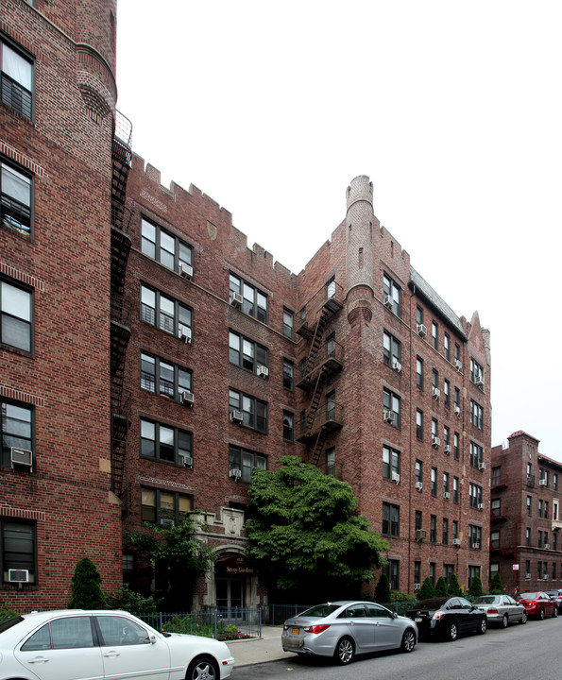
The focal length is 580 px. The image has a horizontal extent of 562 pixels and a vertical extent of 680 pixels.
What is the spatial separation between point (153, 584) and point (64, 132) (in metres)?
14.8

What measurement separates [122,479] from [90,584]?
6126 millimetres

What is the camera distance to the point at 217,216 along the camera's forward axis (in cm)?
2775

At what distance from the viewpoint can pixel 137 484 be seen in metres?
20.8

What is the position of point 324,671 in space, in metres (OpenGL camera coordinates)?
(0.98, -7.43, -13.05)

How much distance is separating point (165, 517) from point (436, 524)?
57.5ft

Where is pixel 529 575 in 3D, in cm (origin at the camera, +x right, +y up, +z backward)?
(1983, -1882, -4641)

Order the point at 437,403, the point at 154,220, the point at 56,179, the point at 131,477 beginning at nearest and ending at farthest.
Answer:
the point at 56,179 < the point at 131,477 < the point at 154,220 < the point at 437,403

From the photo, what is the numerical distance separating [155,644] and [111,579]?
6.42 m

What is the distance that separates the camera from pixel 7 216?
581 inches

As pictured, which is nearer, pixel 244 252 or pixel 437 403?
pixel 244 252

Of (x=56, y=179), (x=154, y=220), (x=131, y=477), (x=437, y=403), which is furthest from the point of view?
(x=437, y=403)

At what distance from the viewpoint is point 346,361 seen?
28250 mm

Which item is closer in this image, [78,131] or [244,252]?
[78,131]

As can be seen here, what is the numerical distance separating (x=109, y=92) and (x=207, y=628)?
1640 cm

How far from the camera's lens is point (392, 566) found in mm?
27859

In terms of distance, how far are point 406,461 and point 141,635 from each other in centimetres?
2219

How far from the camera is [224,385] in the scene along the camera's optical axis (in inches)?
1014

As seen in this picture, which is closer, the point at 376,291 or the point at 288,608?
the point at 288,608

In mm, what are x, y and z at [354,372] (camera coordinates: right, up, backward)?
(3490, -1544, -27531)

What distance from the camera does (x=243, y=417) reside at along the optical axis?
26422mm

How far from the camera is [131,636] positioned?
9430mm

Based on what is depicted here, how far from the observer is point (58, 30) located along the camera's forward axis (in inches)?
669
